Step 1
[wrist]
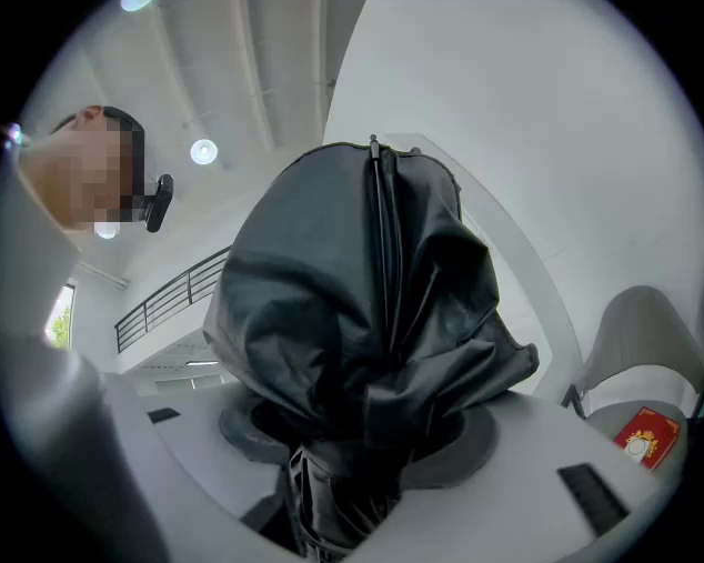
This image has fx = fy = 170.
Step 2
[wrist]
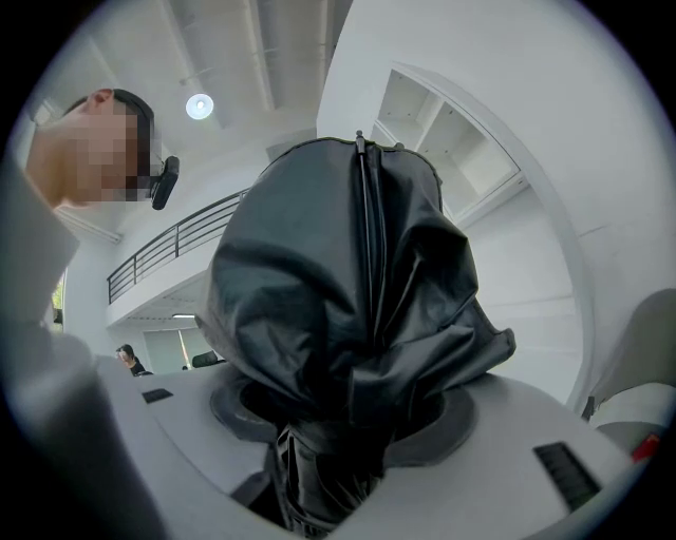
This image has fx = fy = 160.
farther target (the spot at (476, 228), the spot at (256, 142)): The spot at (256, 142).
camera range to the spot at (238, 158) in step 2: 10.1 feet.
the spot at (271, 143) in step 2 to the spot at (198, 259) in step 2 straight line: 10.6 feet.
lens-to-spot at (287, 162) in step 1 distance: 12.3 feet.
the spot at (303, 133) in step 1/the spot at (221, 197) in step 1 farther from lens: The spot at (303, 133) in step 1.
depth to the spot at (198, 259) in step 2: 6.7 feet.
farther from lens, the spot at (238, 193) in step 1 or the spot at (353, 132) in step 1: The spot at (238, 193) in step 1.
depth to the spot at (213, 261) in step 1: 9.1 feet.
